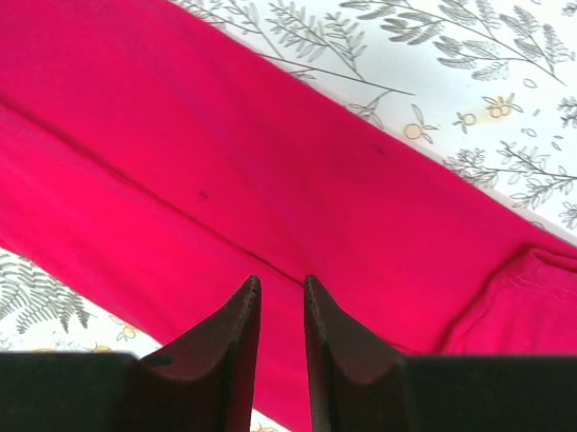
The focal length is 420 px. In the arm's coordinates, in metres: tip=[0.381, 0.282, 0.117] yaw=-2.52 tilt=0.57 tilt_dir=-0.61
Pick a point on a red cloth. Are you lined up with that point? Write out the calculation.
Red cloth: pixel (131, 151)
Going straight down, the gripper lands at: (318, 209)
Offset right in the picture: about -0.112 m
Offset up in the picture: about 0.031 m
Picture right, in the arm's axes = (cos(yaw), sin(yaw)) = (cos(-2.52), sin(-2.52)) = (-0.813, -0.582)
Picture up, in the arm's axes = (-sin(yaw), cos(yaw)) = (0.582, -0.813)
Move = offset right * picture right + offset up * picture up = -0.112 * (-0.813, -0.582) + 0.031 * (0.582, -0.813) = (0.109, 0.040) m
New position = tip + move = (0.381, 0.282) + (0.109, 0.040) = (0.490, 0.322) m
Length of the move = sqrt(0.109^2 + 0.040^2) = 0.116 m
Lined up (within 0.02 m)? 0.116 >= 0.02, so no
